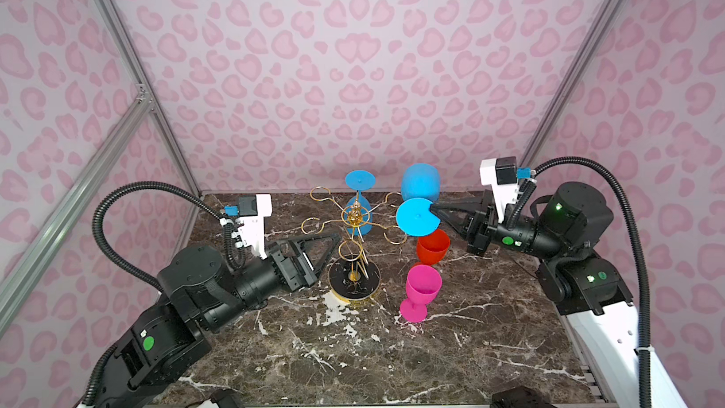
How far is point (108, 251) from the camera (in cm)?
38.6
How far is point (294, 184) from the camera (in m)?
1.24
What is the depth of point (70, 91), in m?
0.71
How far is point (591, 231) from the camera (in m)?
0.42
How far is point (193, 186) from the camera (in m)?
1.22
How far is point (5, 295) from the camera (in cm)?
53.5
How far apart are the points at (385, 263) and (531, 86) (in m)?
0.67
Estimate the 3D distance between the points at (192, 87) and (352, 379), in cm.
91.3
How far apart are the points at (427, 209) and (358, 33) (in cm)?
56.0
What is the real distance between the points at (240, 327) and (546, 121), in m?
1.09
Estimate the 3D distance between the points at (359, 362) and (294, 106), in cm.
75.3
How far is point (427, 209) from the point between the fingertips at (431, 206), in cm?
0.9
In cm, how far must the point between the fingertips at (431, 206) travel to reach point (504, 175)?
12.6
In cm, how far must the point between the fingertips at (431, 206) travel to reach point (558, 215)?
18.1
